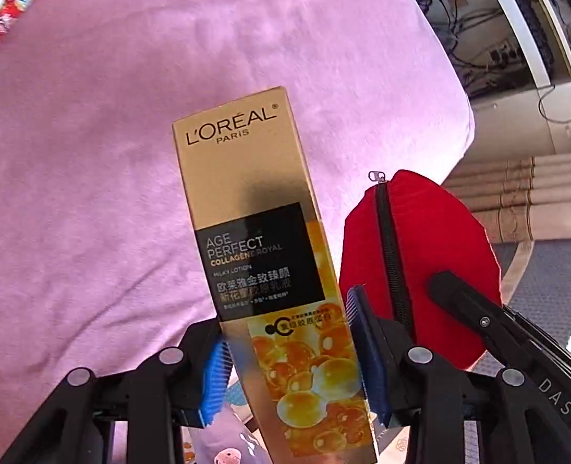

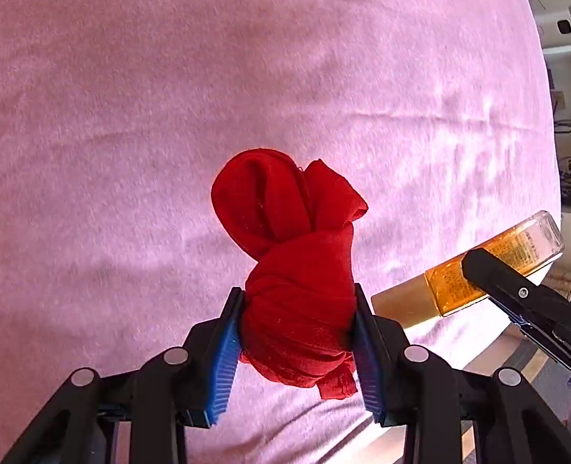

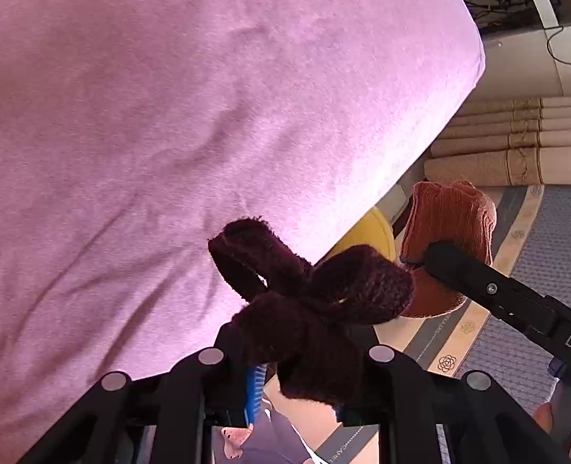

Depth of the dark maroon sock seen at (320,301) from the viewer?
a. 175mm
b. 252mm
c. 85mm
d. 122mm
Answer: c. 85mm
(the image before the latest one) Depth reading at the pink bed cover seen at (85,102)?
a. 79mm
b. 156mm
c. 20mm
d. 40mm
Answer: b. 156mm
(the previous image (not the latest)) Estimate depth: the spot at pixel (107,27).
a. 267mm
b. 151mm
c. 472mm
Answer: b. 151mm
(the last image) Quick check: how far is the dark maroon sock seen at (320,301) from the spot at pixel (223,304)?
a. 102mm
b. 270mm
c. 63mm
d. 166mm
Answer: d. 166mm
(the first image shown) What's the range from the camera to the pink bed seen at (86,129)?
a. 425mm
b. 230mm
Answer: b. 230mm
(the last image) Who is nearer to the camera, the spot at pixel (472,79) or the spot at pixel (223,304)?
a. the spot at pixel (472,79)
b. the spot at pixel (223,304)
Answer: b. the spot at pixel (223,304)
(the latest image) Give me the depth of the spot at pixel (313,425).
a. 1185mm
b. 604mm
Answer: b. 604mm
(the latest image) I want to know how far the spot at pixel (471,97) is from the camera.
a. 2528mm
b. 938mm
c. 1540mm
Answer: b. 938mm
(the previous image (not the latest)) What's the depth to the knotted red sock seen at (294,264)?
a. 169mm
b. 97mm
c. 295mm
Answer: b. 97mm
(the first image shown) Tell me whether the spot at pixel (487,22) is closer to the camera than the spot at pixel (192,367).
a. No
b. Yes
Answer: a. No
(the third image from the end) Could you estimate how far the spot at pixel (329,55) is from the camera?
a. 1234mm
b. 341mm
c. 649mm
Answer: b. 341mm
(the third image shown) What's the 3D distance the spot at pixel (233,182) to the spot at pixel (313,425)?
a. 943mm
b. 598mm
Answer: b. 598mm
